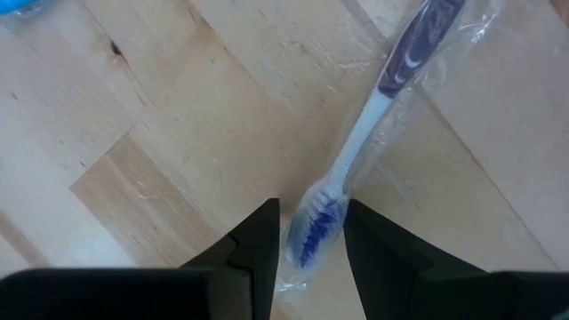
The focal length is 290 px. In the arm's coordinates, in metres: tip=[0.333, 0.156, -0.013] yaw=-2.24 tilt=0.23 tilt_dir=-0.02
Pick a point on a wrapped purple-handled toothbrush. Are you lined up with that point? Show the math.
Wrapped purple-handled toothbrush: at (356, 151)
Spot straight below the gripper: (312, 210)
Error right in the image: about 0.015 m
Error up in the image: about 0.022 m
Image right, in the arm's axes = (cos(yaw), sin(yaw)) = (cos(-2.24), sin(-2.24)) = (-0.620, -0.784)
Image up, in the arm's axes = (-sin(yaw), cos(yaw)) = (0.784, -0.620)
Move = error right * image right + error up * image up = 0.015 * (-0.620, -0.784) + 0.022 * (0.784, -0.620) = (0.008, -0.025) m
Goal = tip + move = (0.333, 0.156) + (0.008, -0.025) = (0.341, 0.131) m
Length of the move = sqrt(0.008^2 + (-0.025)^2) = 0.026 m
Lined up (within 0.02 m)? 0.026 >= 0.02, so no
